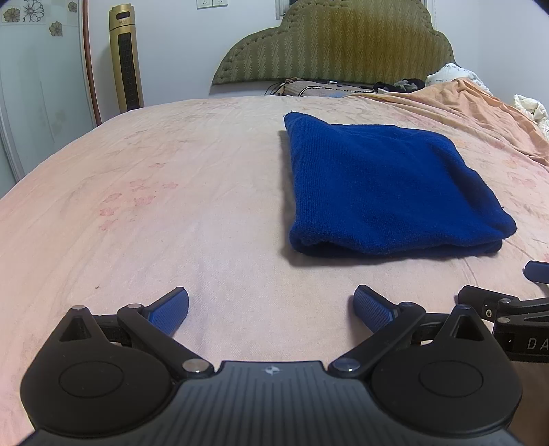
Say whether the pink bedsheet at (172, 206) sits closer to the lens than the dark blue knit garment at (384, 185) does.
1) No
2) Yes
1

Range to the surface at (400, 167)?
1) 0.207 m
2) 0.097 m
1

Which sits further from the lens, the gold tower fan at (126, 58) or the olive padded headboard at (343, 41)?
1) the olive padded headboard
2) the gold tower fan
1

